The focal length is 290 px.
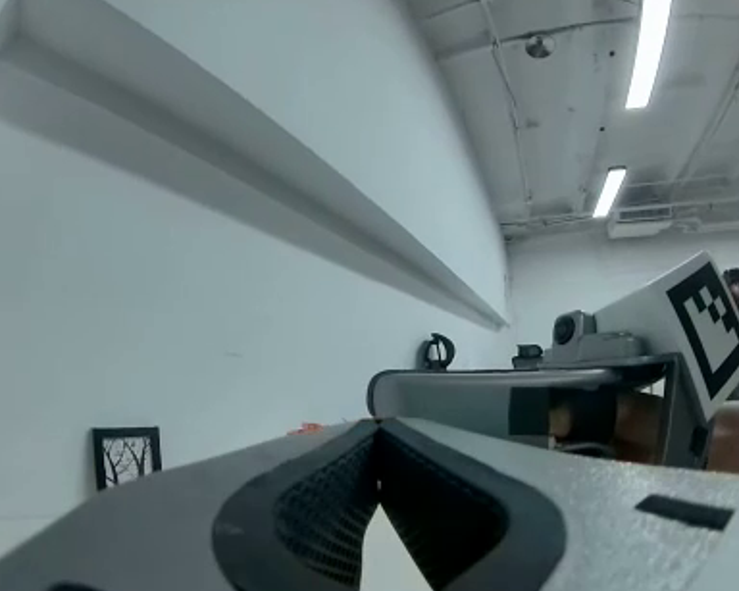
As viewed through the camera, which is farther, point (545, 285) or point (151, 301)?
point (545, 285)

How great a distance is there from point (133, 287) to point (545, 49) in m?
2.30

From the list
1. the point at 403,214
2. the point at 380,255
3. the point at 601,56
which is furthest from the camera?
the point at 601,56

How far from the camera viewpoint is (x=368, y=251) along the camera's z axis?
1.09 meters

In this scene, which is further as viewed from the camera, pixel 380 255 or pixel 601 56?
pixel 601 56

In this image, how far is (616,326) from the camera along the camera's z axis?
13.0 centimetres

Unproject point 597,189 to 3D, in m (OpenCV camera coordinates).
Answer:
(3.222, -1.460, 3.314)

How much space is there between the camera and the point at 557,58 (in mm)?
1671

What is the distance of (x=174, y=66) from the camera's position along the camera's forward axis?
0.34 m

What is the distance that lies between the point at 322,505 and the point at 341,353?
33.52 inches

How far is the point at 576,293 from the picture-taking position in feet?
13.50

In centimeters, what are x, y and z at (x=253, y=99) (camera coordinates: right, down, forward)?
(-21.3, -35.5, 44.2)

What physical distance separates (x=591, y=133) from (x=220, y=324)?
3.73 meters

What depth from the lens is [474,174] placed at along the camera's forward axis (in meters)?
2.56

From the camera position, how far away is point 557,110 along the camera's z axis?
2.21m

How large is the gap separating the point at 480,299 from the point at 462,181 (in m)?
0.95

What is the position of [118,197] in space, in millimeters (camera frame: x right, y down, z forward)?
(-426, -161, 385)

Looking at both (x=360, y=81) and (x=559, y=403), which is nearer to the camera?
(x=559, y=403)

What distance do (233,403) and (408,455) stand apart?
1.955ft

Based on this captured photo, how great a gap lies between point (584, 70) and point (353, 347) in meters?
2.89

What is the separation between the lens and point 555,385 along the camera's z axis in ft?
0.33

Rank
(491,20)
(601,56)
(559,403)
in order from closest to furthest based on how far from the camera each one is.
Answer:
(559,403)
(491,20)
(601,56)

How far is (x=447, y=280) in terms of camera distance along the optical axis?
1.69 m
